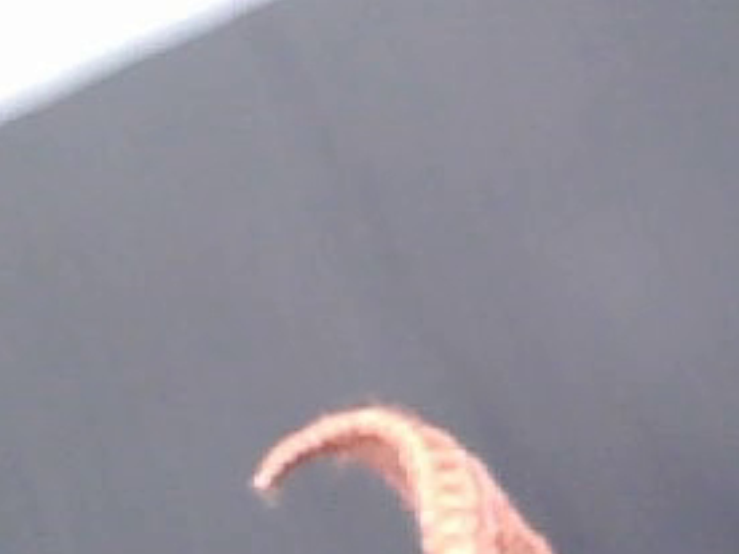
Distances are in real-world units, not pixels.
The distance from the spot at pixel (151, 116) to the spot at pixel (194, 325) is twenty centimetres.
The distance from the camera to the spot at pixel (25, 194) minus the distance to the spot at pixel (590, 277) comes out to twenty centimetres.
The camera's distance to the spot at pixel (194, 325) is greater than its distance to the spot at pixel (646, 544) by eighteen centimetres.
